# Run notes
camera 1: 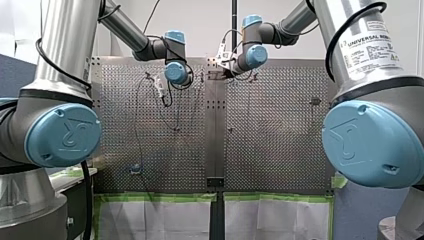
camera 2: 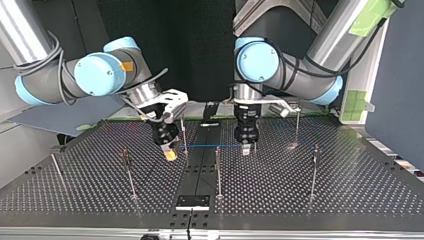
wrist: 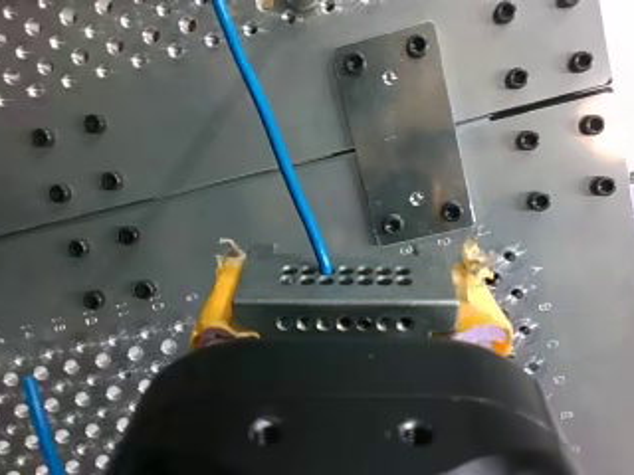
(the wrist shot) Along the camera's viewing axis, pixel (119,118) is 344 mm out.
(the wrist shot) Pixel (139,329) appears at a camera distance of 352 mm.
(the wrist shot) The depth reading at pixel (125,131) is 345 mm.
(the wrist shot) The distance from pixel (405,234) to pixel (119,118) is 173 mm.
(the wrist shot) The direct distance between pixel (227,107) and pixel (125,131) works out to 60 mm.
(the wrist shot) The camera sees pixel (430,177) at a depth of 317 mm.
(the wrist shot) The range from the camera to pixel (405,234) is 326 mm.
